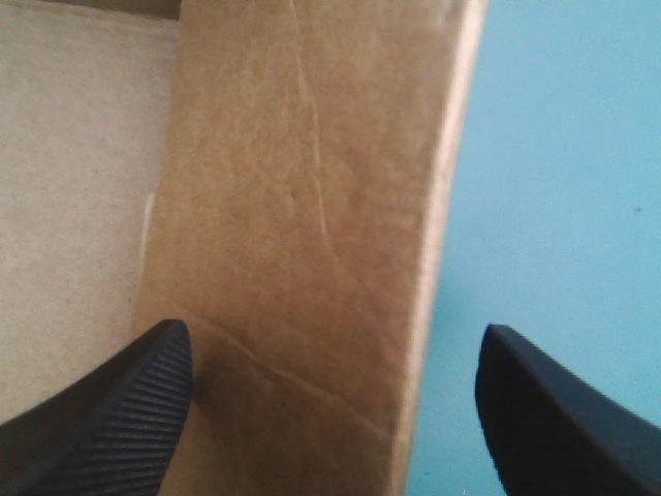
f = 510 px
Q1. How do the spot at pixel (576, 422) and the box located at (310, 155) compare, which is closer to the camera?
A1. spot at pixel (576, 422)

